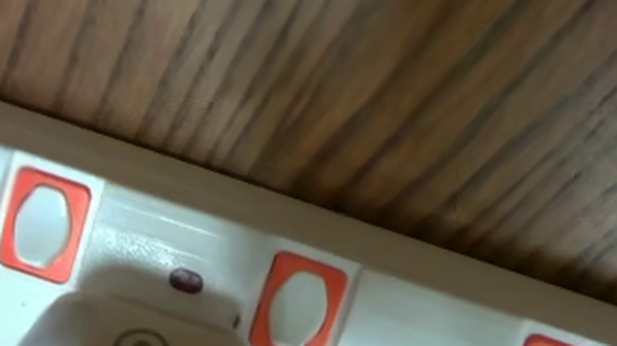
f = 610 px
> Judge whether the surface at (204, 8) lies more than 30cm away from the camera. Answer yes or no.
no
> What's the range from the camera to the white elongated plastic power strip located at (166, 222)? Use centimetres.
12.0cm
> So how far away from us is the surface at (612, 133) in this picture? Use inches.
4.7in
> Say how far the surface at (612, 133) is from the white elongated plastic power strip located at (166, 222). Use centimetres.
9.1cm
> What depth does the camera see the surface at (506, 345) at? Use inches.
4.7in
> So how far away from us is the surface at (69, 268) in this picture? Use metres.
0.123m
